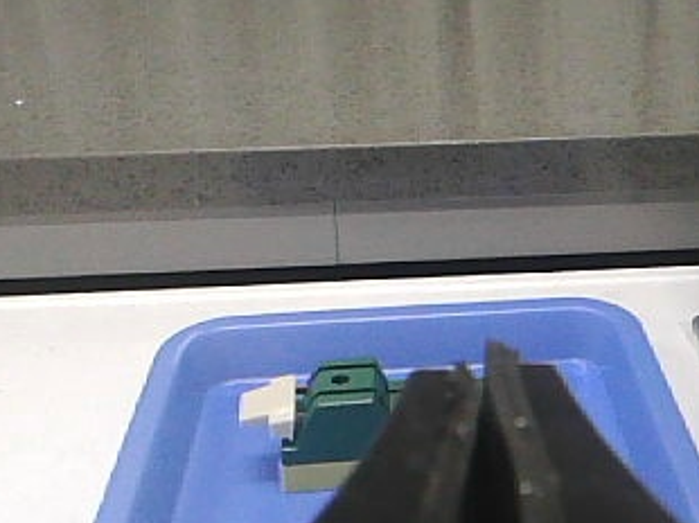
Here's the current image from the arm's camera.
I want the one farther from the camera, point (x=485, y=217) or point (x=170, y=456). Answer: point (x=485, y=217)
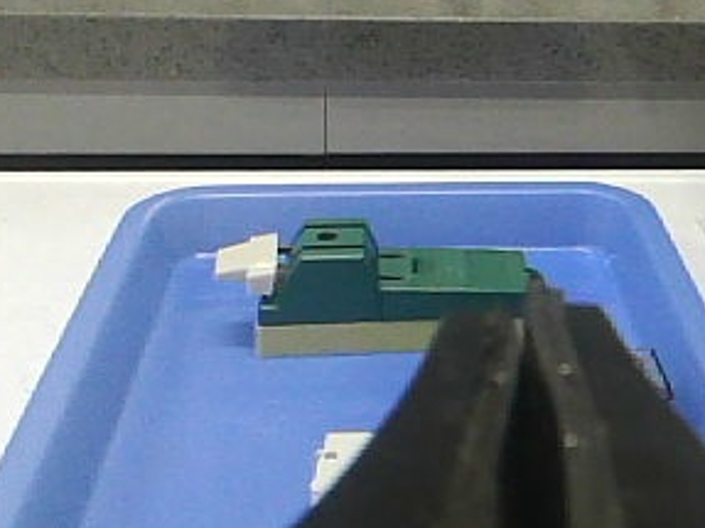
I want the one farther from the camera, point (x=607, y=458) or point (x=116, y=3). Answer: point (x=116, y=3)
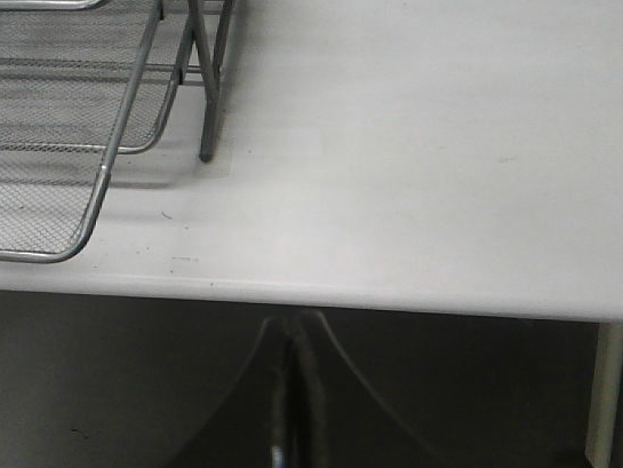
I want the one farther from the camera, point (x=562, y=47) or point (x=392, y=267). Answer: point (x=562, y=47)
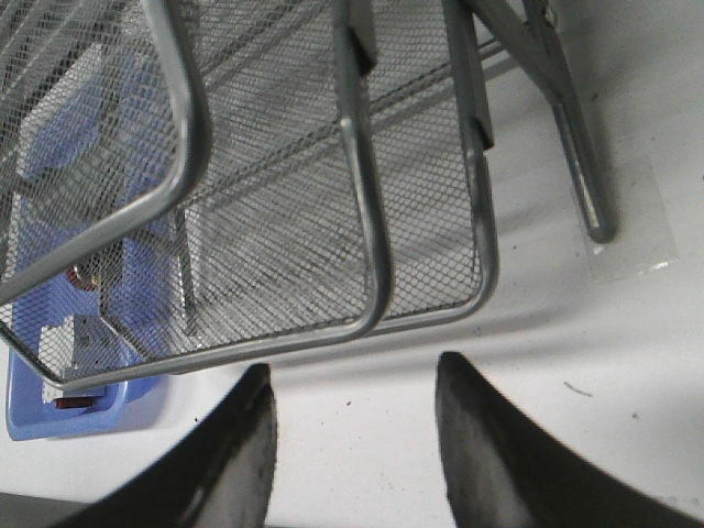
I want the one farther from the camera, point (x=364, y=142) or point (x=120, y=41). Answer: point (x=120, y=41)
